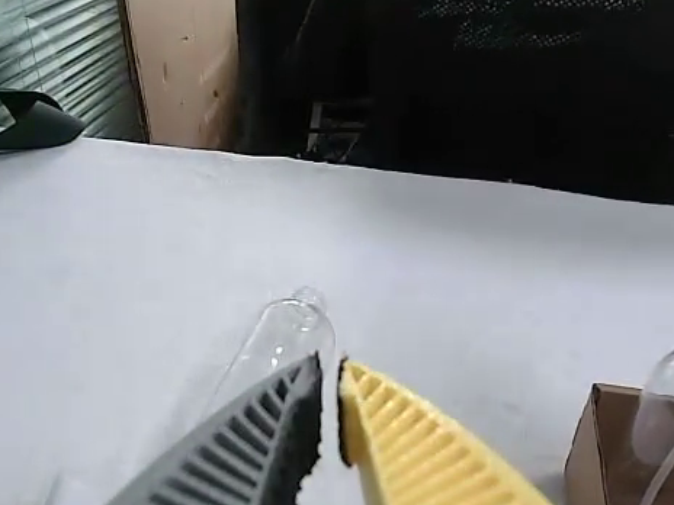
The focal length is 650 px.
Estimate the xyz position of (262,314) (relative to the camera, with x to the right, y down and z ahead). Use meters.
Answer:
(-0.040, 0.033, 0.351)

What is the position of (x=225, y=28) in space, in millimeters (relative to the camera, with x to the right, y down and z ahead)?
(-223, -451, 1319)

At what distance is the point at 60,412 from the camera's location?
0.296 meters

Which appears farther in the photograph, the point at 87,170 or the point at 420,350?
the point at 87,170

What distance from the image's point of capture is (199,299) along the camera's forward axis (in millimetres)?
361

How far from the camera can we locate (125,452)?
279mm

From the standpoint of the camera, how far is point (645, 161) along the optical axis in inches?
21.98

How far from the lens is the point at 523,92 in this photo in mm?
540

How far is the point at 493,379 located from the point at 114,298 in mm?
203

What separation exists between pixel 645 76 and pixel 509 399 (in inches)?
12.74

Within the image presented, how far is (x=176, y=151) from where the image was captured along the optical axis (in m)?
0.503

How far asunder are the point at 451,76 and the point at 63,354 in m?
0.380

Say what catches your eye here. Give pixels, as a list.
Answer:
- cardboard box [603,479]

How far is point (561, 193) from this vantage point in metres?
0.461

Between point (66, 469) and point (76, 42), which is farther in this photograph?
point (76, 42)

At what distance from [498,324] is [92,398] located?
20.3 centimetres

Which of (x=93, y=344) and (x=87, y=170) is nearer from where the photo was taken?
(x=93, y=344)

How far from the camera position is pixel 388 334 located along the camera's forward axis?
1.119 feet
